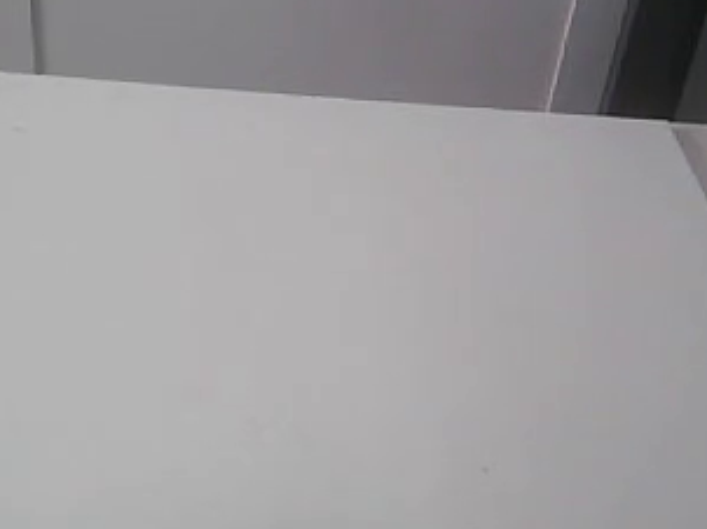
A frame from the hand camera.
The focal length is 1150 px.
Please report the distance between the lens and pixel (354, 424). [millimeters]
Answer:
The camera sees pixel (354, 424) at a depth of 503 millimetres.
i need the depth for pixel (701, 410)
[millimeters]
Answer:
Along the camera's viewing axis, pixel (701, 410) is 529 millimetres out.
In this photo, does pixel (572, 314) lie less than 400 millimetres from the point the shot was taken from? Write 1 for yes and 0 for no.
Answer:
0
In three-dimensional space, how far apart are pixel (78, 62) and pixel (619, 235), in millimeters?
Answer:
In the real scene, pixel (78, 62) and pixel (619, 235) are separated by 577 millimetres, point to point.
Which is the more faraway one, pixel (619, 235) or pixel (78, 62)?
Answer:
Measured from the camera, the farther of pixel (619, 235) and pixel (78, 62) is pixel (78, 62).
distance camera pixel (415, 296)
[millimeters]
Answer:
The photo places pixel (415, 296) at a depth of 582 millimetres.
